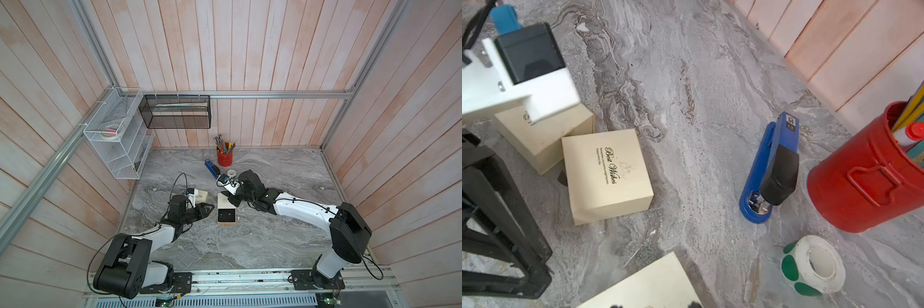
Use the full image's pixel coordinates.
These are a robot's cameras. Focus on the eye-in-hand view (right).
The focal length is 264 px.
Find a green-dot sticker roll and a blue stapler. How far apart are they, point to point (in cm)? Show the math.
Green-dot sticker roll: at (814, 263), depth ≈ 27.0 cm
Blue stapler: at (772, 174), depth ≈ 27.4 cm
Difference across the image ≈ 9.5 cm
Depth difference = 27.4 - 27.0 = 0.4 cm
Distance = √(difference across the image² + depth difference²) = √(9.5² + 0.4²) = 9.5 cm
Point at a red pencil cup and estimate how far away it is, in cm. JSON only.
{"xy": [876, 177], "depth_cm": 26.2}
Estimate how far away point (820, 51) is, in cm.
45.4
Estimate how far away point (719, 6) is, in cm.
54.3
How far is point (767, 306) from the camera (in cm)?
26.5
